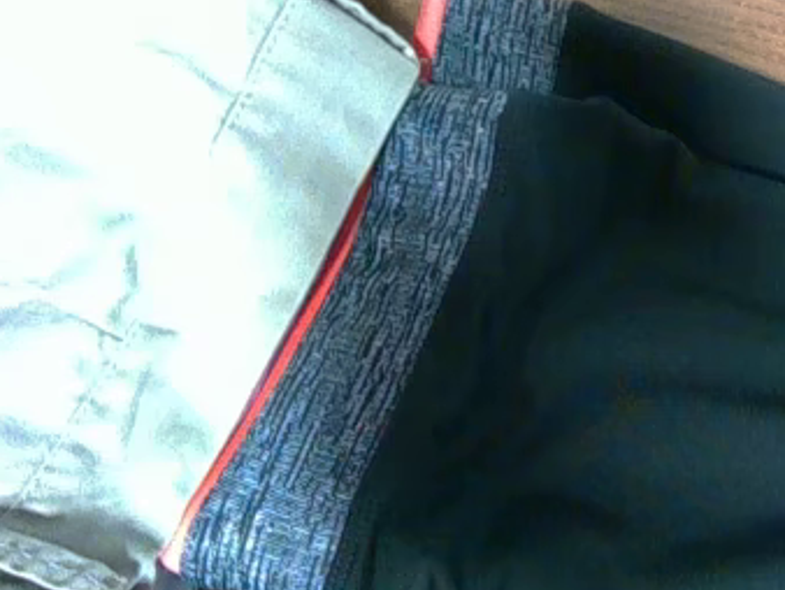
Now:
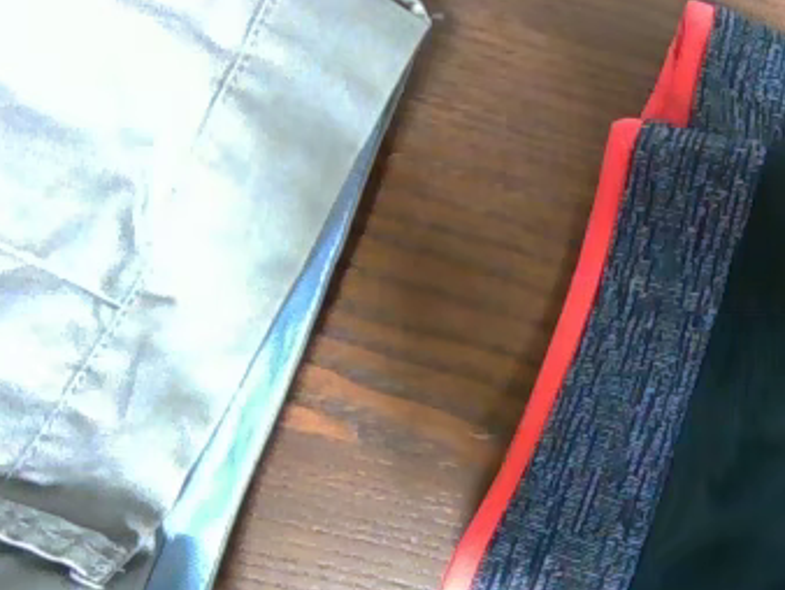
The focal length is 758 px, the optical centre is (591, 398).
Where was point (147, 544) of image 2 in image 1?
[148, 574]
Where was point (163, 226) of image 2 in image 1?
[166, 260]
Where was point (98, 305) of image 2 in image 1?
[102, 337]
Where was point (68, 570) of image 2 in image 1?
out of view
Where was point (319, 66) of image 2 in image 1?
[319, 103]
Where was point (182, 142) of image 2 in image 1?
[185, 178]
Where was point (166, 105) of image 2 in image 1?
[170, 142]
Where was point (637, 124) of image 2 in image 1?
hidden
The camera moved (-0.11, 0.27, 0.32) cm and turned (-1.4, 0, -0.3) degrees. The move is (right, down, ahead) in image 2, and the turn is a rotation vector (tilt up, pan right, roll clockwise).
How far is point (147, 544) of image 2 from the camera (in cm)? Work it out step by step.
Match in image 1: (148, 574)
Lens distortion: small
Corrected for the turn = (148, 574) rotated by (1.4, 0, 0.3) degrees = (149, 552)
Parallax in y = 552 − 544 = 8 px, too small to triangulate
Depth ≈ 17.8 cm
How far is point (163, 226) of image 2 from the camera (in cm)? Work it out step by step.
Match in image 1: (166, 260)
Lens distortion: small
Corrected for the turn = (166, 260) rotated by (1.4, 0, 0.3) degrees = (165, 239)
Parallax in y = 239 − 226 = 13 px
Pixels from centre = 239 − 398 = -159 px
Depth = (focal length × move down − pixels from centre × move ahead) / parallax = (758 × 0.27 − (-159) × 0.32) / 13 = (204.66 − (-50.88)) / 13 = 255.54 / 13 = 19.7 cm
